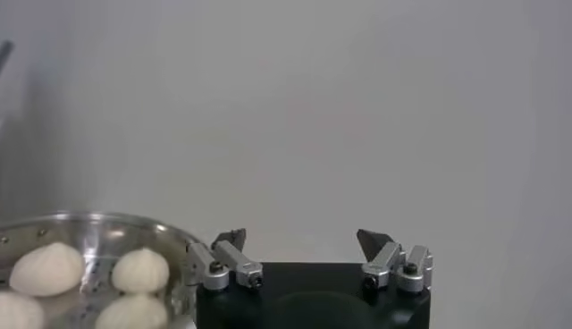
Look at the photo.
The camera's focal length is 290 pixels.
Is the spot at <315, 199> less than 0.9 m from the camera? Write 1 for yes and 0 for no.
1
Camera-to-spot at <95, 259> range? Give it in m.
Depth: 0.45 m.
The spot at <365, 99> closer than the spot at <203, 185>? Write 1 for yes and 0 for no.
1
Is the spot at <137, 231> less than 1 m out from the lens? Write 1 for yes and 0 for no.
1
